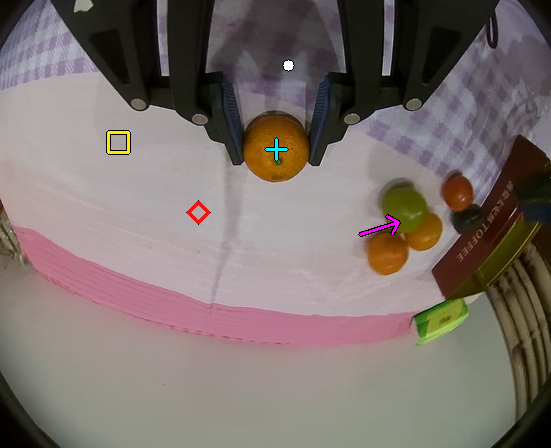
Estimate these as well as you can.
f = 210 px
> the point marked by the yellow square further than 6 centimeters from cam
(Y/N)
Y
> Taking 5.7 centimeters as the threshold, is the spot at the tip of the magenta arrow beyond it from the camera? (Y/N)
Y
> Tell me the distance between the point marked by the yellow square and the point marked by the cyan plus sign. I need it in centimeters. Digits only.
11.7
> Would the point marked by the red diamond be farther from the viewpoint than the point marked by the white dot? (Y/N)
Y
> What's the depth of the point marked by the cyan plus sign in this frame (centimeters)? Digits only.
10.1
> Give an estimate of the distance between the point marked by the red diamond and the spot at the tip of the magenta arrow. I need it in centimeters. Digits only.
15.1
